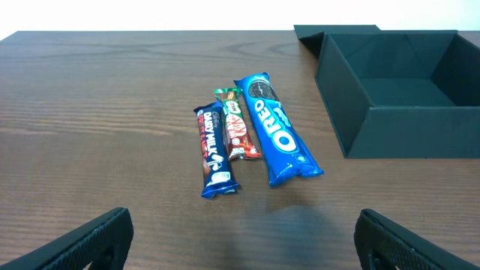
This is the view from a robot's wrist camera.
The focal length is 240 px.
**Question:** Give the along-axis distance from the fingertip plane to the blue cookie packet at (289, 158).
**Answer:** 14.7 centimetres

**Question:** to reach the blue cookie packet at (289, 158) do the jaws go right?
**Answer:** yes

